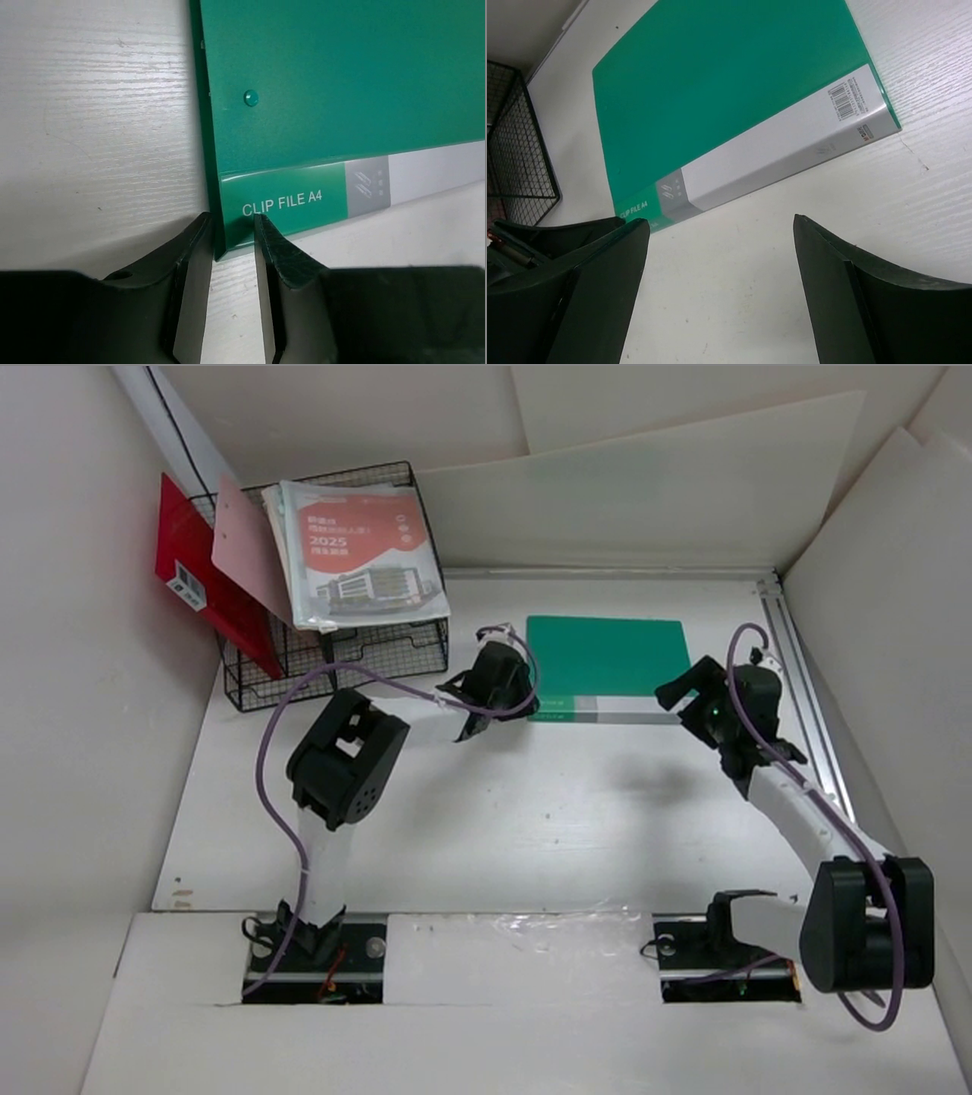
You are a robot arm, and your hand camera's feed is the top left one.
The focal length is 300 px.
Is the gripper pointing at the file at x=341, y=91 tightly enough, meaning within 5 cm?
No.

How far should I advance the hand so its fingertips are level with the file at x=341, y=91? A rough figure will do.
7 cm more.

